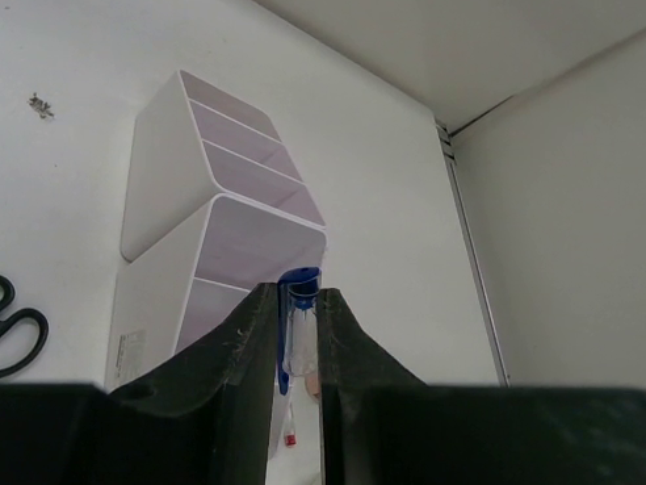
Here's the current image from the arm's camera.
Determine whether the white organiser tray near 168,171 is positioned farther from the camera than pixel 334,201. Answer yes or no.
No

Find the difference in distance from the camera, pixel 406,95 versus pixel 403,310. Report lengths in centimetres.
23

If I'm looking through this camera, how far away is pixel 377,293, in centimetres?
60

